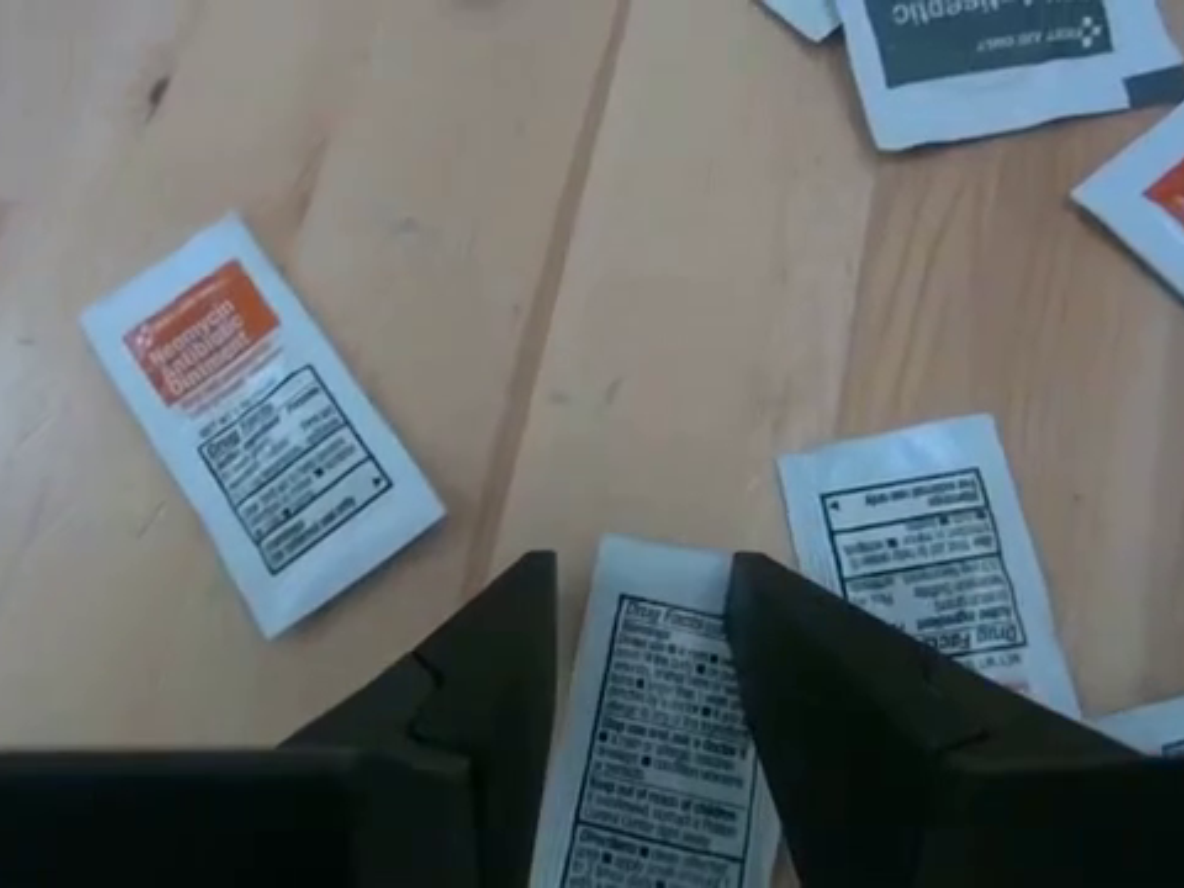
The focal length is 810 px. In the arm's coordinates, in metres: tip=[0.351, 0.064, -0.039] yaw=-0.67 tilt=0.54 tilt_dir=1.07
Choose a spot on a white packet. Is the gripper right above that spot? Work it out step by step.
White packet: pixel (299, 477)
Going straight down, the gripper lands at: (649, 580)
Error right in the image ~ -0.051 m
Error up in the image ~ 0.014 m
Image right, in the arm's axes = (cos(yaw), sin(yaw)) = (cos(-0.67), sin(-0.67)) = (0.784, -0.621)
Image up, in the arm's axes = (-sin(yaw), cos(yaw)) = (0.621, 0.784)
Move = error right * image right + error up * image up = -0.051 * (0.784, -0.621) + 0.014 * (0.621, 0.784) = (-0.031, 0.043) m
Target = tip + move = (0.351, 0.064) + (-0.031, 0.043) = (0.320, 0.107) m
Distance to move = sqrt((-0.031)**2 + 0.043**2) = 0.053 m
Lined up (within 0.02 m)? 0.053 >= 0.02, so no
